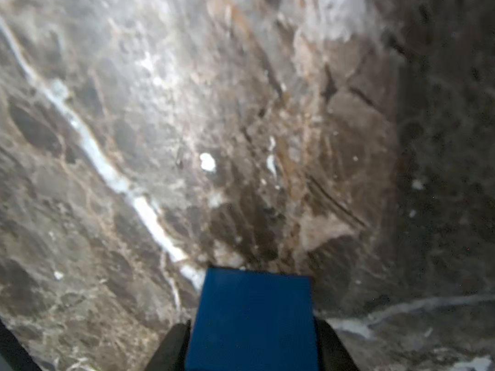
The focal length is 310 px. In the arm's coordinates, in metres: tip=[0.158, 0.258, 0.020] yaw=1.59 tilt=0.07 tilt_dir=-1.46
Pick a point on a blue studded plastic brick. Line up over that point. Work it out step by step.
Blue studded plastic brick: pixel (251, 362)
Where the gripper would land: (247, 338)
Gap right in the image ≈ 0.001 m
Gap up in the image ≈ 0.013 m, after correcting for the viewing angle (in raw pixels, the point is below the landing spot)
Image right, in the arm's axes = (cos(yaw), sin(yaw)) = (cos(1.59), sin(1.59)) = (-0.019, 1.000)
Image up, in the arm's axes = (-sin(yaw), cos(yaw)) = (-1.000, -0.019)
Move = gap right × image right + gap up × image up = 0.001 × (-0.019, 1.000) + 0.013 × (-1.000, -0.019) = (-0.013, 0.001) m
New position = tip + move = (0.158, 0.258) + (-0.013, 0.001) = (0.145, 0.259) m
Length of the move = √((-0.013)² + 0.001²) = 0.013 m
Already lined up (within 0.02 m)? 0.013 < 0.02, so yes
